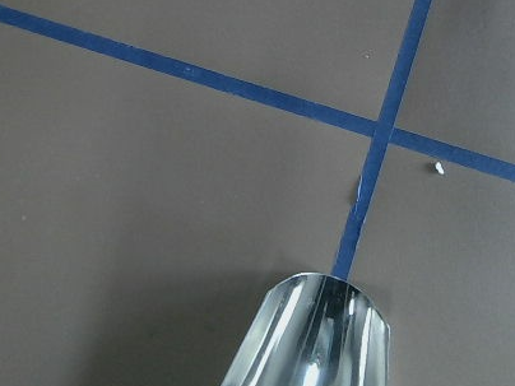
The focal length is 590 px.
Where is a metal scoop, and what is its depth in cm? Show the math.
Position in the image: (314, 352)
Endpoints: (241, 343), (388, 343)
Size in the image = 388 - 241 = 147 px
Actual size ≈ 8.1 cm
Distance from the camera = focal length * actual size / size in the image = 590 * 8.1 / 147 = 32.5 cm
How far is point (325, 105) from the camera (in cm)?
35.2
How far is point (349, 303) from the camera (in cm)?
33.1
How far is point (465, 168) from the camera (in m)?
0.350
